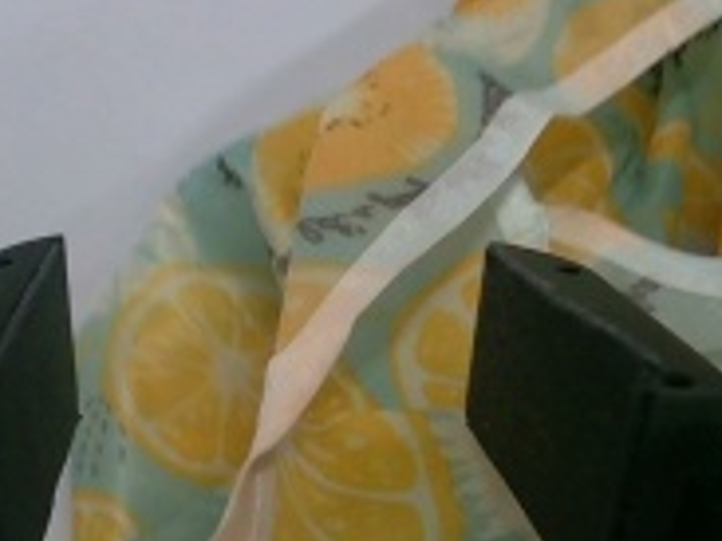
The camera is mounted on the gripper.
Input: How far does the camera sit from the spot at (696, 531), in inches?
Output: ~3.5 inches
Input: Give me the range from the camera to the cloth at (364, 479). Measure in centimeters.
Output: ~14.7 centimeters
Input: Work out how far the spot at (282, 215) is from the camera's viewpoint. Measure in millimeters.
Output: ~182 millimeters
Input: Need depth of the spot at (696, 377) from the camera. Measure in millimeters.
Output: ~88 millimeters
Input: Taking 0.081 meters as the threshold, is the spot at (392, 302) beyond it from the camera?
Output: Yes
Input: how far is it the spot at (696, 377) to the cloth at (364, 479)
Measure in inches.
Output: ~2.8 inches
